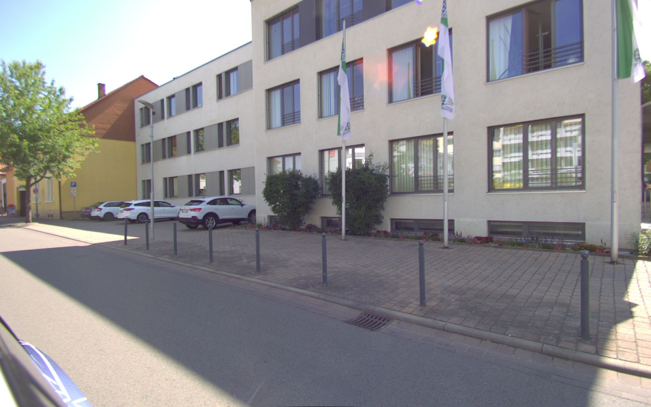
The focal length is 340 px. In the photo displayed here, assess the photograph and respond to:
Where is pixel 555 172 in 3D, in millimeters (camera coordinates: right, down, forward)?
(6463, -806, 9313)

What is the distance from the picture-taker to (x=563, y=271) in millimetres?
6233

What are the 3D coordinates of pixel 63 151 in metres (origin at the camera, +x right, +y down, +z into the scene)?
(-17.58, -3.40, 23.20)

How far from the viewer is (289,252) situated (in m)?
9.33

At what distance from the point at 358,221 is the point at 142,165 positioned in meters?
27.3

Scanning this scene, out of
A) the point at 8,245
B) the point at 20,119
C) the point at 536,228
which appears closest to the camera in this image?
the point at 536,228

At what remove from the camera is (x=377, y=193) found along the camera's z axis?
36.9 feet

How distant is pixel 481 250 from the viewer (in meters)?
8.36

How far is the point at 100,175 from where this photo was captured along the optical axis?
30.2m

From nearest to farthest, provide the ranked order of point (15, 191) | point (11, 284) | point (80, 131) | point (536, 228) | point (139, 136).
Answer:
1. point (11, 284)
2. point (536, 228)
3. point (80, 131)
4. point (139, 136)
5. point (15, 191)

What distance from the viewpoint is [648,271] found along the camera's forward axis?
6.08 meters

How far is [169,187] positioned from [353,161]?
67.5 feet

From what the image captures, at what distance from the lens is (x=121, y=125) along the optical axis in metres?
31.5

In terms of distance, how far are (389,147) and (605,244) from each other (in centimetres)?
674

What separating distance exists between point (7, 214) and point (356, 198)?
45.1m

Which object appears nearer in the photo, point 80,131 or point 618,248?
point 618,248

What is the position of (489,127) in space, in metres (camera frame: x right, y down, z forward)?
(5.12, -2.19, 10.23)

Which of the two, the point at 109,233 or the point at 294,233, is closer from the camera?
the point at 294,233

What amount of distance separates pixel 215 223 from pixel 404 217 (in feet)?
30.2

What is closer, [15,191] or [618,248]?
[618,248]

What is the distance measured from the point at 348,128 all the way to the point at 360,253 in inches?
161

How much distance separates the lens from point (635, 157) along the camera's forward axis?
26.7 ft

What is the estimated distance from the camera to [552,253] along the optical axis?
7774 millimetres
